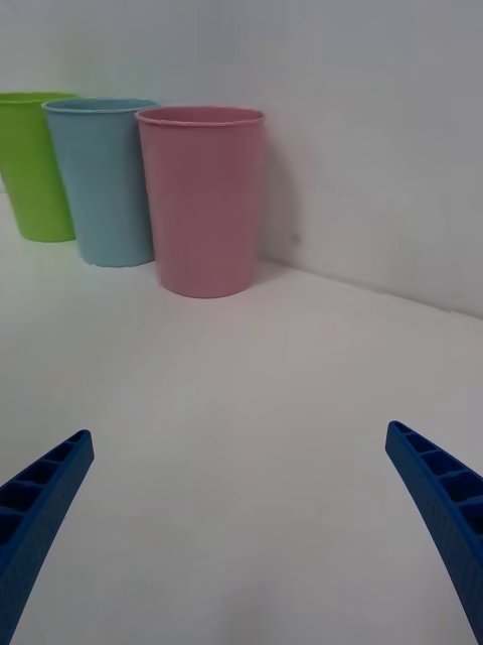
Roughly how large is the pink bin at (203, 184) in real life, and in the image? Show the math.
Actual size ≈ 26.3 cm
Edge pixels: (200, 107), (200, 296)
Size in pixels = 296 - 107 = 189 px
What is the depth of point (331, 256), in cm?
59.1
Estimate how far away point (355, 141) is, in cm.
49.9
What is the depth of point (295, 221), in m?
0.59
